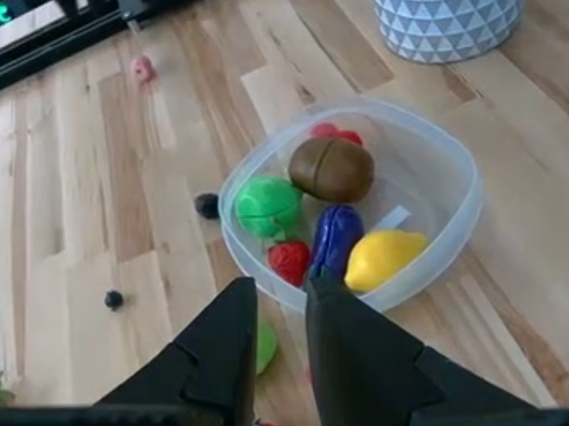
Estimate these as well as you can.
measured depth of the spot at [219, 357]: 7.0 cm
additional distance the spot at [535, 156] beyond the spot at [346, 383]: 33.1 cm
distance camera to the spot at [36, 250]: 49.5 cm
the spot at [566, 88] depth from viewpoint: 44.0 cm
